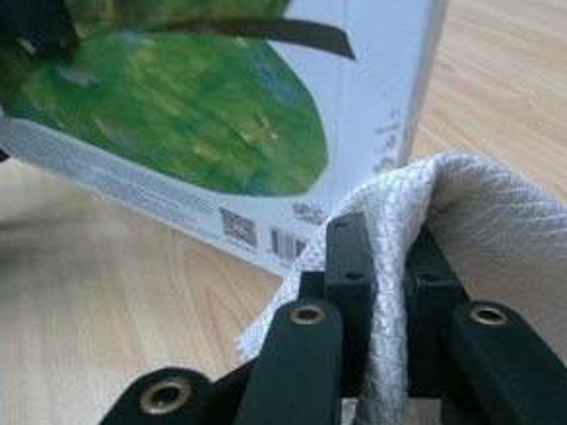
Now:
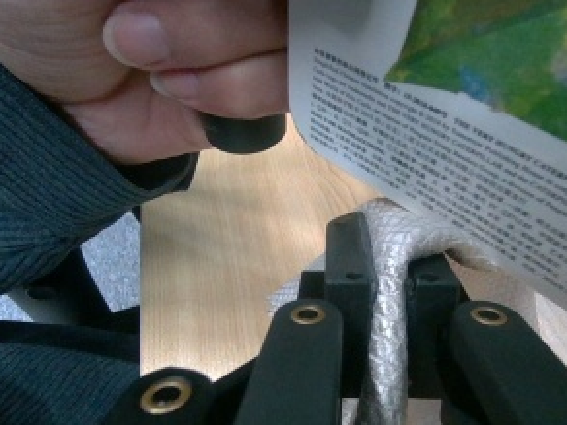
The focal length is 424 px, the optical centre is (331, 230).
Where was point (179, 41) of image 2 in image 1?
out of view
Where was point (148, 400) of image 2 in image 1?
on the gripper
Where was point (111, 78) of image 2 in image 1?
out of view
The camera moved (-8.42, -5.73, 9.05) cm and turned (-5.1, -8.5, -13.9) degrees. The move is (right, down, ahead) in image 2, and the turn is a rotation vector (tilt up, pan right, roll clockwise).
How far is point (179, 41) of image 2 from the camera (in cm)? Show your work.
Same point in image 1: out of view, so can't triangulate
Estimated depth ≈ 7.4 cm
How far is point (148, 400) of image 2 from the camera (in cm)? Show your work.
Same point in image 1: it moves with the camera, so can't triangulate
Estimated depth ≈ 5.7 cm
